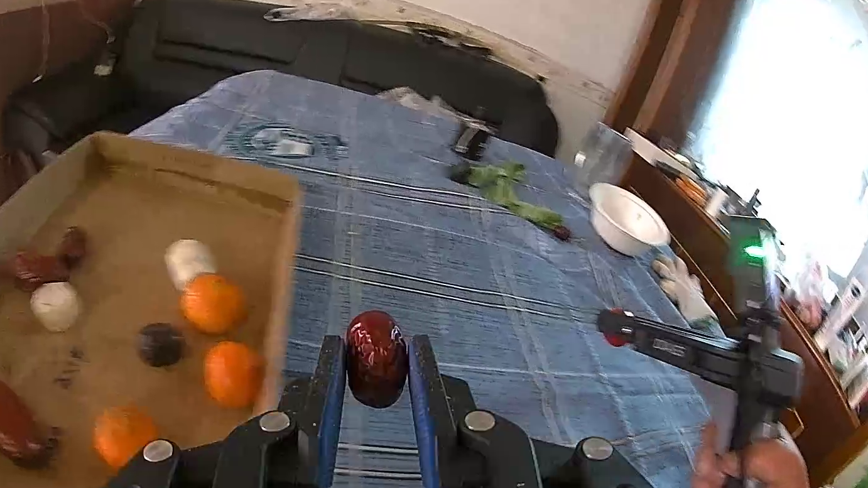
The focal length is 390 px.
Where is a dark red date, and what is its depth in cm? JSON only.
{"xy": [376, 358], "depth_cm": 10.9}
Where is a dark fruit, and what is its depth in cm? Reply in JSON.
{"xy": [162, 345], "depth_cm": 17.3}
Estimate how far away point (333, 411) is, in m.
0.084
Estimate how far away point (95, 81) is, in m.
1.072
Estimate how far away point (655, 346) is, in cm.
18.6
